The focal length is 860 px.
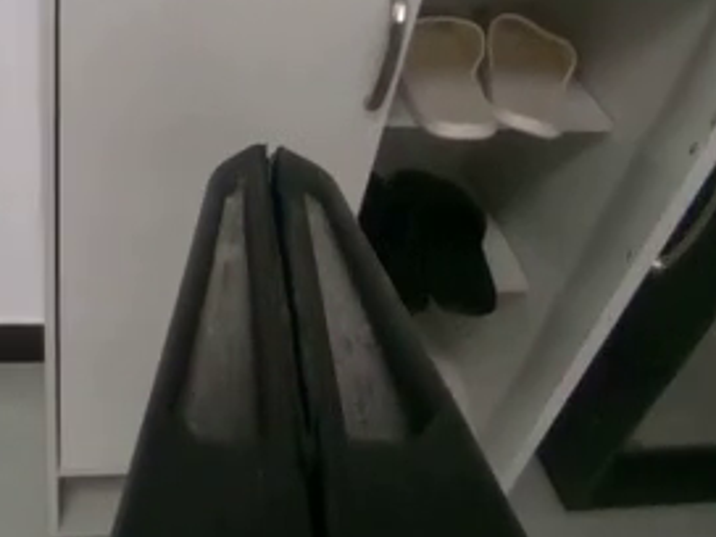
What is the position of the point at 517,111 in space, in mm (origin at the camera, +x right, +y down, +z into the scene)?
(137, -141, 796)

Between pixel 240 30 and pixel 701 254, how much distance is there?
617mm

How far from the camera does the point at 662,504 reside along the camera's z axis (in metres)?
1.301

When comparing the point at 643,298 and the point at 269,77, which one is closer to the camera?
the point at 269,77

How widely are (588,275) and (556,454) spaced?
0.430 m

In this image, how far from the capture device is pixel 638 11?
2.677 feet

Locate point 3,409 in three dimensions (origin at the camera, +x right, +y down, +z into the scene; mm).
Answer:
(-475, 191, 1108)

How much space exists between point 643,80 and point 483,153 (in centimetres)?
30.6

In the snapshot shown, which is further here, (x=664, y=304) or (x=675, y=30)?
(x=664, y=304)

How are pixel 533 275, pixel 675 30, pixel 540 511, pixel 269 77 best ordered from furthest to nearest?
pixel 540 511, pixel 533 275, pixel 675 30, pixel 269 77

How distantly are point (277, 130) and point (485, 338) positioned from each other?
53.4 centimetres

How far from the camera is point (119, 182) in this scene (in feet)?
2.096

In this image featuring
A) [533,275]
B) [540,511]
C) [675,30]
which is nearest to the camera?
[675,30]

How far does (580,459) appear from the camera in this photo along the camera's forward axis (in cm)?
120.7

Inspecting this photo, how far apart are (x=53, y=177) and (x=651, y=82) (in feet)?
1.713

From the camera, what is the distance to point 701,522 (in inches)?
51.74

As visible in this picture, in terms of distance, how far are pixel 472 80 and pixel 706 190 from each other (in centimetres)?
30.0

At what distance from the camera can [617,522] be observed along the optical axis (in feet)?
4.188

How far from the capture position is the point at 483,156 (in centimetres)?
109.8

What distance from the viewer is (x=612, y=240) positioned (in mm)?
866

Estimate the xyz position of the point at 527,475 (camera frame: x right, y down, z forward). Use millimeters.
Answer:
(227, 285, 1278)

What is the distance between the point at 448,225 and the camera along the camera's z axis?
1009 mm
